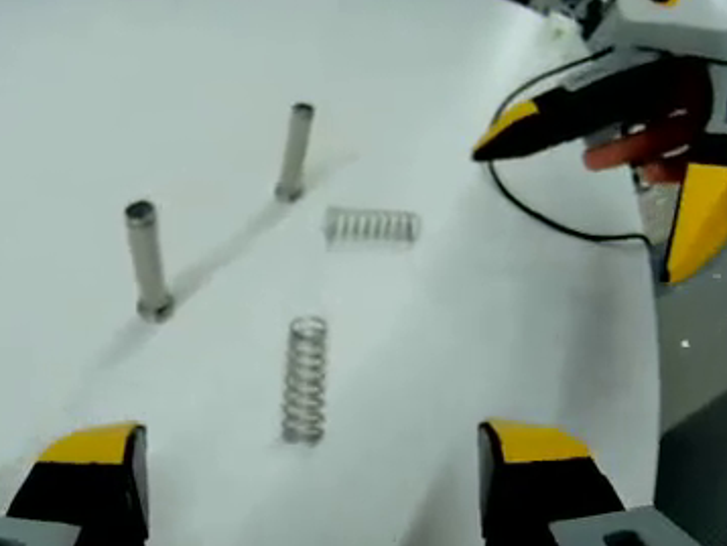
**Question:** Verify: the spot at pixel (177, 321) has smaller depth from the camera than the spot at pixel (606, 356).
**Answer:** Yes

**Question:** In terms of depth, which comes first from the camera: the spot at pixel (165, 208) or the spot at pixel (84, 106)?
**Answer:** The spot at pixel (165, 208)

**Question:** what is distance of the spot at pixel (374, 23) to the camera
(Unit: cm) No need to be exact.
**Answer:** 55 centimetres

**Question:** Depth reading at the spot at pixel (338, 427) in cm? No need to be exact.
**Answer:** 16 centimetres

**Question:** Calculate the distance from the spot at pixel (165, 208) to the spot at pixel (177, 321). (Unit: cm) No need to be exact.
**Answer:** 8 centimetres

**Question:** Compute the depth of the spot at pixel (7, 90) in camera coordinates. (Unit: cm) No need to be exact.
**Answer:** 25 centimetres

